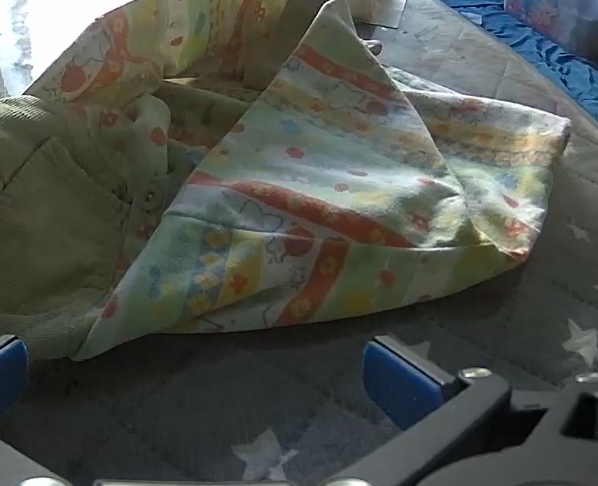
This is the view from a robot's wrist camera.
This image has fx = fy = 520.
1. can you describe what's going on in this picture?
a colourful patterned cloth lies partly folded on a grey quilted surface, with a plain greenish fabric at the left. two dark gripper fingers with blue tips poke in from the bottom, and there's some blue fabric in the top right corner. bright light is coming in from the top left.
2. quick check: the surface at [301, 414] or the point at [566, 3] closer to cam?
the surface at [301, 414]
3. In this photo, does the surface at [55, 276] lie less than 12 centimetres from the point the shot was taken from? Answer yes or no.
no
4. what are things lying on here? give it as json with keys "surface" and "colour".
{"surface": "quilted fabric", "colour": "grey"}
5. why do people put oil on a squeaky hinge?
the oil cuts down the friction between the metal parts, so they move smoothly and quietly.
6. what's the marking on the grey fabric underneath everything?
it has pale star shapes printed on it.
